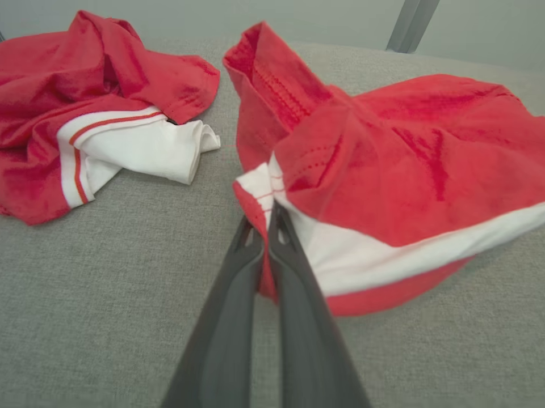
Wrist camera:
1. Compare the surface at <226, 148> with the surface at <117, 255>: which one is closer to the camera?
The surface at <117, 255>.
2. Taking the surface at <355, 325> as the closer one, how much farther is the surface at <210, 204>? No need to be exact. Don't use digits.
Three centimetres.
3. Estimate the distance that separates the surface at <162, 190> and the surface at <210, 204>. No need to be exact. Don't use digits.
Four centimetres.
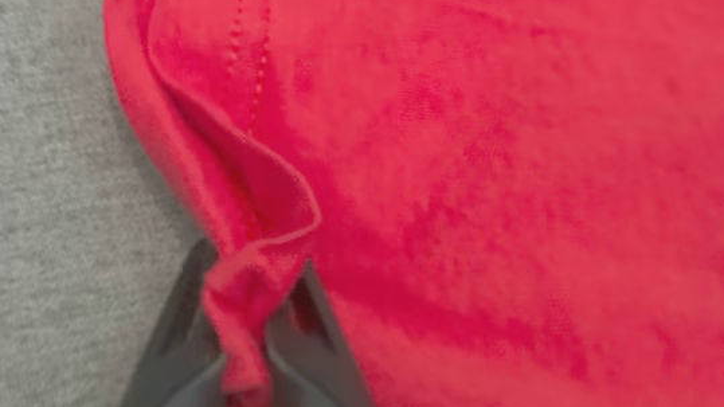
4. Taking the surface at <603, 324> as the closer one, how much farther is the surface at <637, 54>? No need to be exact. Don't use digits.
Two centimetres.
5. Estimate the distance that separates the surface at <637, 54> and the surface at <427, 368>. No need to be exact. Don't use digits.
Seven centimetres.
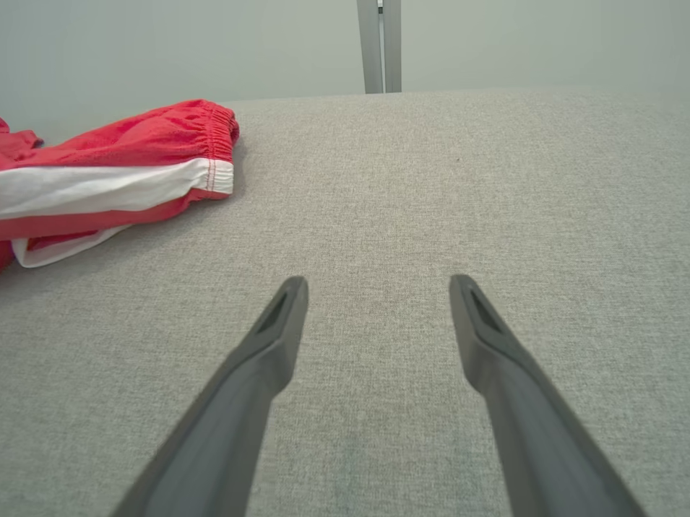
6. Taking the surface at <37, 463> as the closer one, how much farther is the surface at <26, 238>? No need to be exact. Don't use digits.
Six centimetres.
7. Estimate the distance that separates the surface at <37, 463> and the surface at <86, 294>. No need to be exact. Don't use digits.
Ten centimetres.
